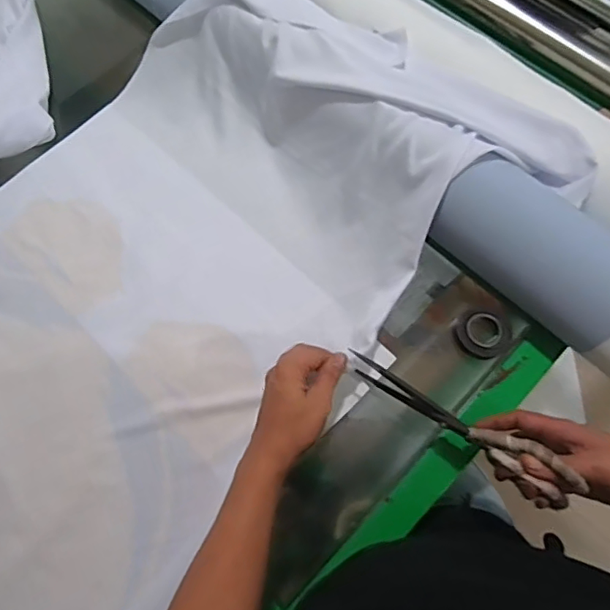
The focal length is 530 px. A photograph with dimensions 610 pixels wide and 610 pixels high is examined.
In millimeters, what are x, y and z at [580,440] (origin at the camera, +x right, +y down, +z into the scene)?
(241, 119, 508)

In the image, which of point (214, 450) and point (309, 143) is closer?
point (214, 450)

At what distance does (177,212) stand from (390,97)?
0.293 m

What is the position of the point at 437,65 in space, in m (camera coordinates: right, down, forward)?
(0.152, -0.284, 0.630)

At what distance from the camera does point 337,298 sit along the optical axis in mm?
633

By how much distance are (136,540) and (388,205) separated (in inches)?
18.09

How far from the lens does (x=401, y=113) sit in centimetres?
58.3

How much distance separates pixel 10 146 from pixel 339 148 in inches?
16.63

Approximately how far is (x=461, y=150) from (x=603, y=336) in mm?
239

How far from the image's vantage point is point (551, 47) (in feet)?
2.528

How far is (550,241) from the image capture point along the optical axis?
58.4cm

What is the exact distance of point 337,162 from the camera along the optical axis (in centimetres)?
64.4

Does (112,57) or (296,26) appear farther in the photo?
(112,57)

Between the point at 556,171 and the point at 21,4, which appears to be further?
the point at 21,4

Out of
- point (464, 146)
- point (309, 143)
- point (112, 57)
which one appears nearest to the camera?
point (464, 146)

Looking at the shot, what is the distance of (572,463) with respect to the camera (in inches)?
18.65

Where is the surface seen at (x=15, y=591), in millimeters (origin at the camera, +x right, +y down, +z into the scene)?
(-301, 295, 529)

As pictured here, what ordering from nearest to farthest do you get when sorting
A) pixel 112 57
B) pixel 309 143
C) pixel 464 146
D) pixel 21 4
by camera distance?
1. pixel 464 146
2. pixel 309 143
3. pixel 21 4
4. pixel 112 57

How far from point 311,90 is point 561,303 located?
0.363 m

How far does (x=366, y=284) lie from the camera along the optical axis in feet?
2.054

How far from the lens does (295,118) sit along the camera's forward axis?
645mm

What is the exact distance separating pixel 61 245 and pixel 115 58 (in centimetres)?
80.3

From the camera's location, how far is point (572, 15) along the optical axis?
0.914 meters
